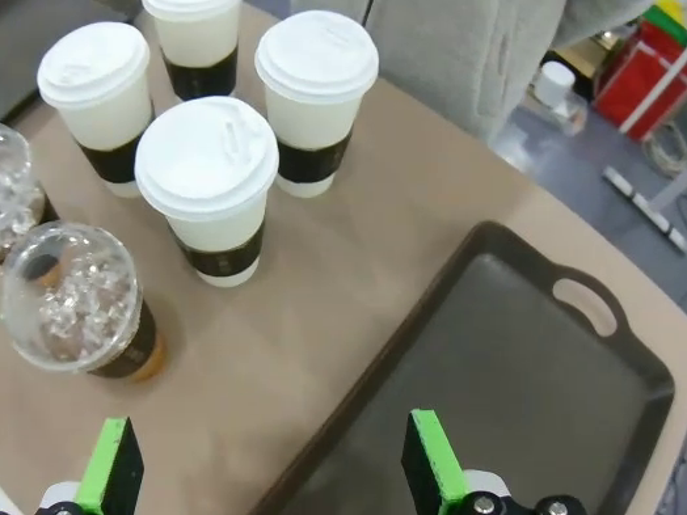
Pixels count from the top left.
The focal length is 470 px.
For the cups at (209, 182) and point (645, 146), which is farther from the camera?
point (645, 146)
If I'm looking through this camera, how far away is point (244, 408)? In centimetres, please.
37.2 cm
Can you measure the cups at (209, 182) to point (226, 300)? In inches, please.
6.6 in
